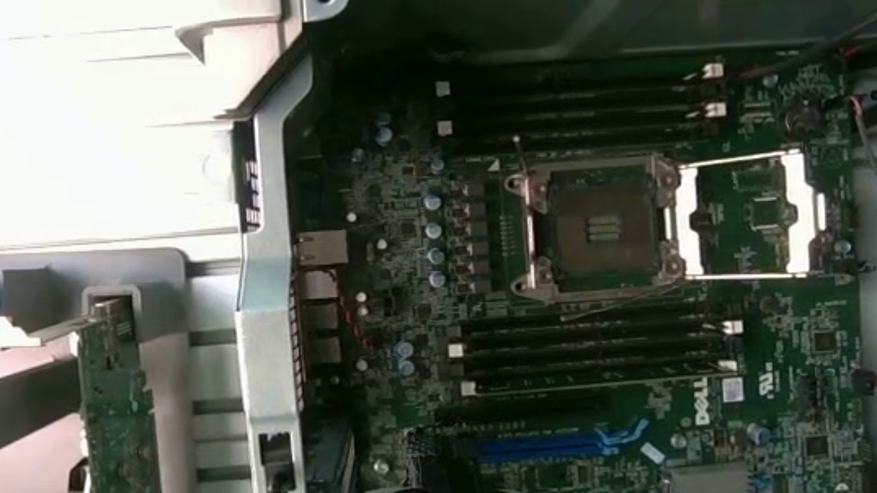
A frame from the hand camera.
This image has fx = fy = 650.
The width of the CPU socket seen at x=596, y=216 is 8 cm.
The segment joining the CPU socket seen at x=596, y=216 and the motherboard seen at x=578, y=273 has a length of 3 cm.
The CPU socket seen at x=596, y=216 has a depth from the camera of 35 cm.
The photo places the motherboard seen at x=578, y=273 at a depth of 35 cm.
